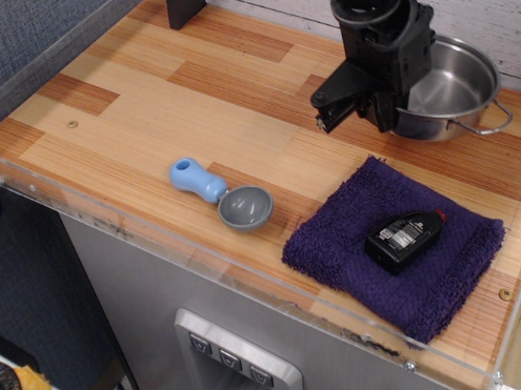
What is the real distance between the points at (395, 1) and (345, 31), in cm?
3.6
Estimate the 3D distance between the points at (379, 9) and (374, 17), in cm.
0.6
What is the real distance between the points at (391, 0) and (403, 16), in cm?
1.3
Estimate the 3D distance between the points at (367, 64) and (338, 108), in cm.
3.5
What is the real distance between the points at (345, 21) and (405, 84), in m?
0.052
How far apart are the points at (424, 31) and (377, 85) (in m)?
0.043
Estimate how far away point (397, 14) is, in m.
0.350
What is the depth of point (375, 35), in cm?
35.2
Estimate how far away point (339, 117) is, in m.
0.398
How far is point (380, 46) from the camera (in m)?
0.356
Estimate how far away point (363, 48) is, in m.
0.373
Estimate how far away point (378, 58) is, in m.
0.367
